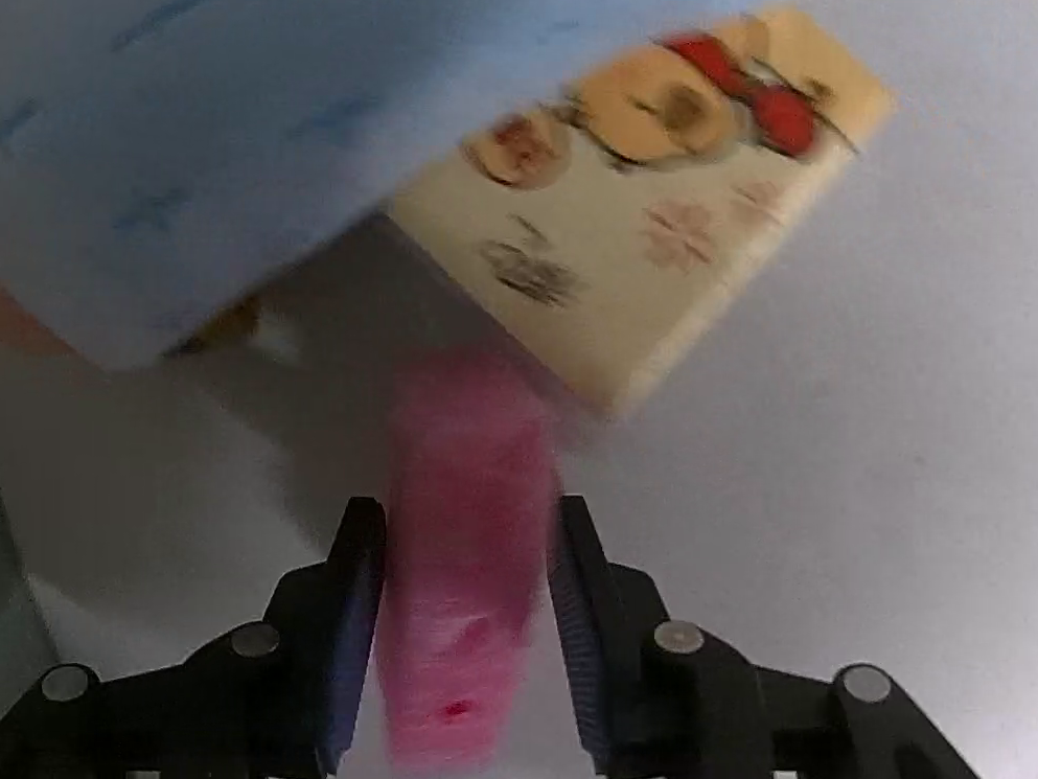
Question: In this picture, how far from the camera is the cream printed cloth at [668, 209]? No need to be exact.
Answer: ~10 centimeters

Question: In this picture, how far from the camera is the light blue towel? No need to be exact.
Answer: ~7 centimeters

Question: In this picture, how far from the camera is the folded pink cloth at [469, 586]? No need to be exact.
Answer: ~11 centimeters

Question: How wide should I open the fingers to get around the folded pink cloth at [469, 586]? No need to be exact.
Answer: ~3 centimeters

